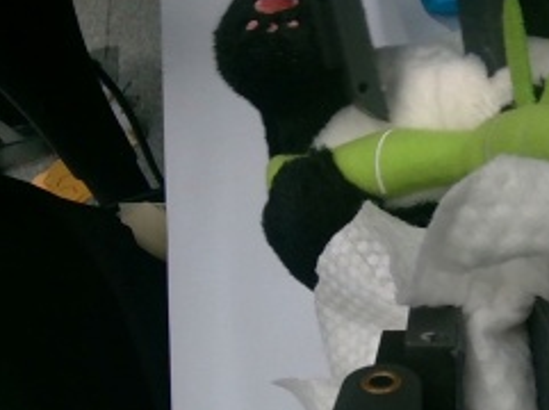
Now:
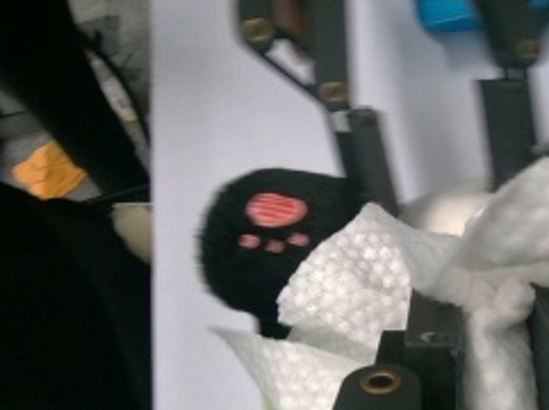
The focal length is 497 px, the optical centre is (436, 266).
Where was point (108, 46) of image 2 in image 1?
[108, 73]
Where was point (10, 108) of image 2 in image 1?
[9, 138]
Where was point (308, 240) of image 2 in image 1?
moved
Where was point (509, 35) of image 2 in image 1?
moved
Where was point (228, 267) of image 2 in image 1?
moved
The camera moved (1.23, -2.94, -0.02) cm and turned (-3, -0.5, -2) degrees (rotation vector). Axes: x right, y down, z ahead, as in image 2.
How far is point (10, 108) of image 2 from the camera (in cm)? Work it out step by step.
Match in image 1: (9, 138)
Lens distortion: too large to triangulate
Depth by eye ≈ 116.3 cm
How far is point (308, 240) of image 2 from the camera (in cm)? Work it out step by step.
Match in image 1: it moved, so can't triangulate
Depth by eye ≈ 12.4 cm
